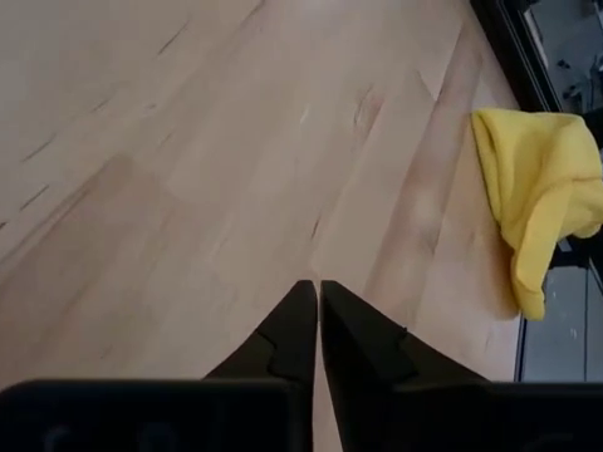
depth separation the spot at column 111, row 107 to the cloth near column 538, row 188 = 0.202 m
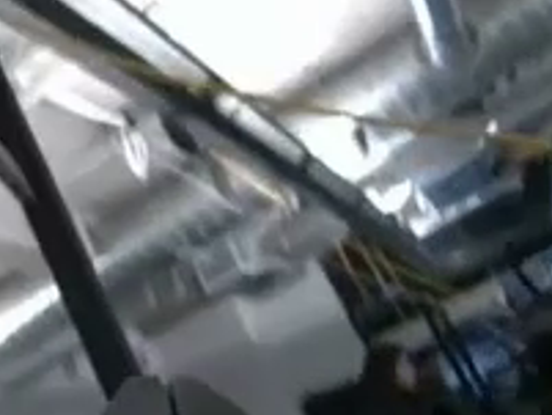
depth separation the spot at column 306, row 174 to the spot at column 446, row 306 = 1.773 m
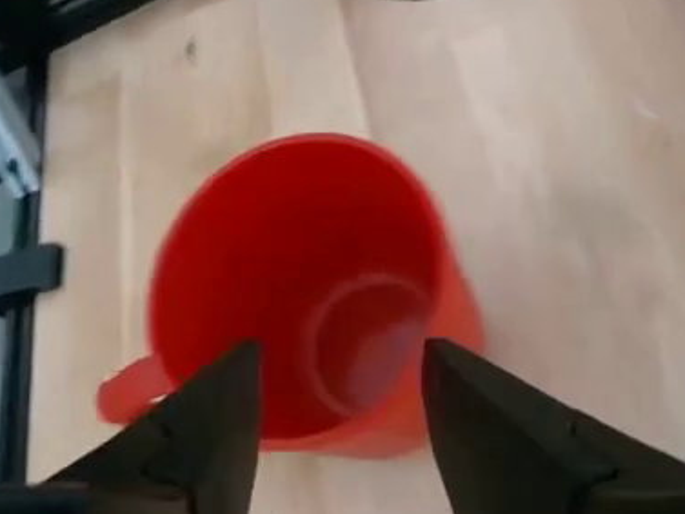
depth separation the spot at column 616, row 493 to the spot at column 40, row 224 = 0.271 m
